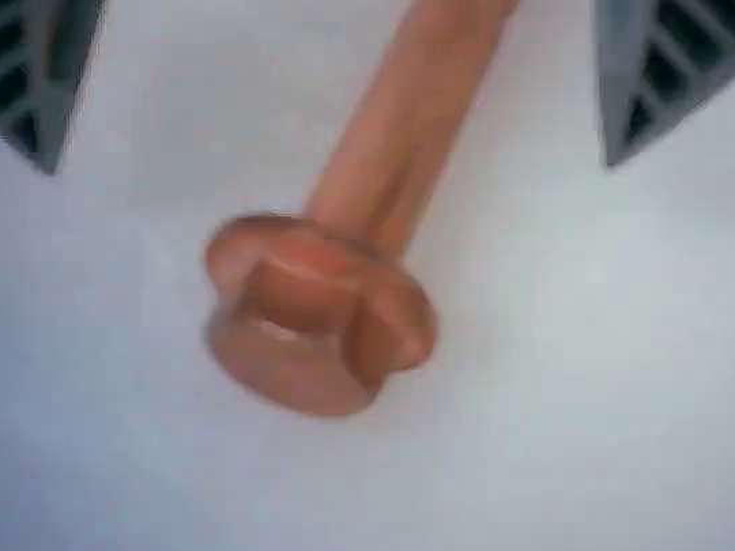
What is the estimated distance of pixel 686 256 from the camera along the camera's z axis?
11.9 centimetres

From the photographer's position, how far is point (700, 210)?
114mm

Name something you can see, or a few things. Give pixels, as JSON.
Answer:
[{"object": "bolt", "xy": [364, 229]}]

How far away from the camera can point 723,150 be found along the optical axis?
0.110 m

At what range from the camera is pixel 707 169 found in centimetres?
11.1

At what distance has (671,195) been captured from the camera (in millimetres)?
114
